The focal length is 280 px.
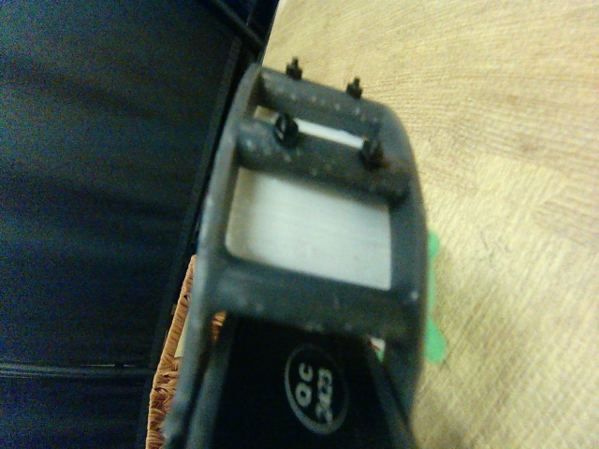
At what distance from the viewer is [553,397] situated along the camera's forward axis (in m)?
0.081

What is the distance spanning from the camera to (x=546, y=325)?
89 mm

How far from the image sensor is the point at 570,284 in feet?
0.284

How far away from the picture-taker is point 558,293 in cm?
8.9

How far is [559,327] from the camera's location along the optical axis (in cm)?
8.6

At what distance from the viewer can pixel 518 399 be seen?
8.9cm

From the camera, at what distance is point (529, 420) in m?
0.084
